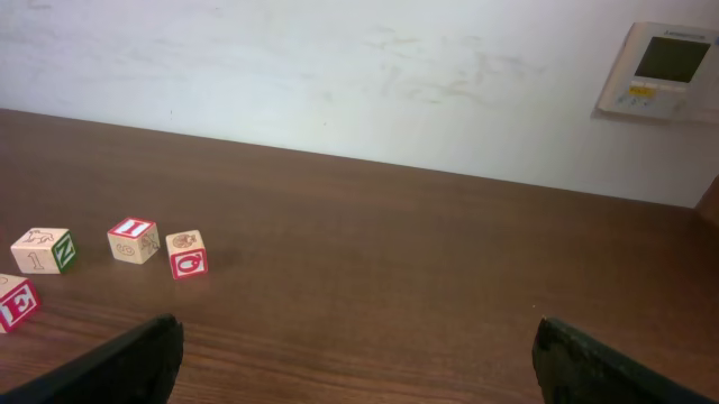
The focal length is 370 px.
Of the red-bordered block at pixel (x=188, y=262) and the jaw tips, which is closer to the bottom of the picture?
The jaw tips.

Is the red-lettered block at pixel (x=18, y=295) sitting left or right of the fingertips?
Left.

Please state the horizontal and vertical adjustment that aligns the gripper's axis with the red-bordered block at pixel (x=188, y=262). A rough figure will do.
Left: 155mm; down: 117mm.

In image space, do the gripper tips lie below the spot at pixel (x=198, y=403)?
No.

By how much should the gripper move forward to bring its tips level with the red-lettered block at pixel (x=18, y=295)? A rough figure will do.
143mm.

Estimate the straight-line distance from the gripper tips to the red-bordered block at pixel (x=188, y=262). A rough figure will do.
282mm.

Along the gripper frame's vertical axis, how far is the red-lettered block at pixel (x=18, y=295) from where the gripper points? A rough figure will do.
Down: 106mm.

